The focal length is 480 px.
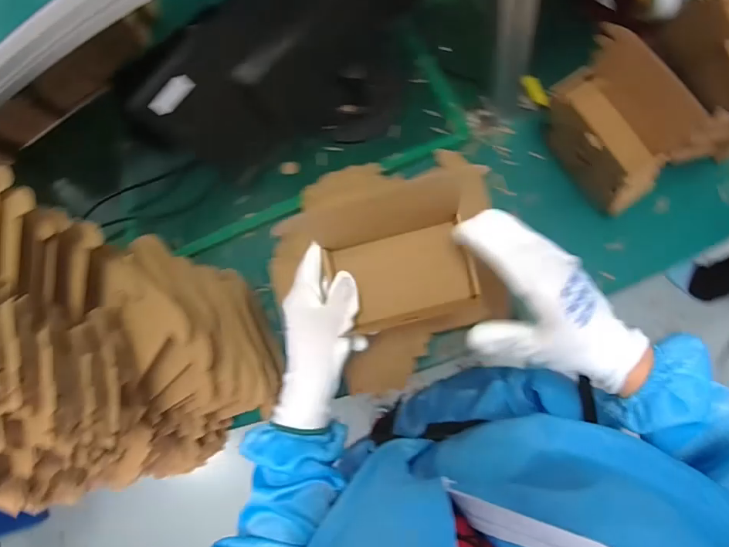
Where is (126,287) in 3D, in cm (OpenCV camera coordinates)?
(-24.7, 1.5, 45.2)

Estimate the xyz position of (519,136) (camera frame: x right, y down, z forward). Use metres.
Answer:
(0.235, -0.206, 0.676)

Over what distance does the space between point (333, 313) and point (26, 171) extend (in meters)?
1.036

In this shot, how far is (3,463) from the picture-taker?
27.5 cm

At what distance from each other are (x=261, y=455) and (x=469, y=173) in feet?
1.453

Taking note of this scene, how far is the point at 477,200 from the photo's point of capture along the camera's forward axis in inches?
24.41

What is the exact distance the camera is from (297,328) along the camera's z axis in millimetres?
414

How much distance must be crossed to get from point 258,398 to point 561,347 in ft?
1.169

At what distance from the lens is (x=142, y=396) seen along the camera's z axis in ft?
1.473

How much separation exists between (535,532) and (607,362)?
0.590 ft

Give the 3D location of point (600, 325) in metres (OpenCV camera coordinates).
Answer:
(0.184, 0.041, 0.338)

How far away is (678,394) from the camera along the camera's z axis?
1.017 ft

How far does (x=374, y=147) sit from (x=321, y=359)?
16.49 inches

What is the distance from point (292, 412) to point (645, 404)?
29.2 centimetres

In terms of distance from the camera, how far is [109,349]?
38.7 centimetres

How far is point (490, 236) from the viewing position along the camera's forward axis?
1.225ft

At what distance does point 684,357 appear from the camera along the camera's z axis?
33.0 centimetres

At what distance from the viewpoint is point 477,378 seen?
49.9 centimetres
